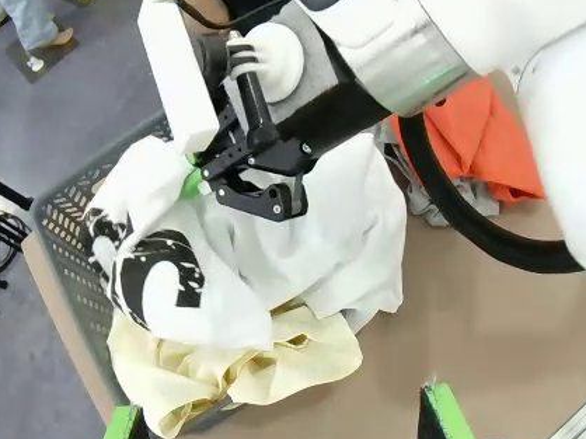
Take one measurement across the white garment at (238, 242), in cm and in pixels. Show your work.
Physical size ≈ 27.8 cm
Edges: (92, 245), (403, 239)
Apparent size = √((403 - 92)² + (245 - 239)²) = 311 px
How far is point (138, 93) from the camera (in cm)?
185.9
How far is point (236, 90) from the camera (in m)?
0.231
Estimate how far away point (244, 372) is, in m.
0.394
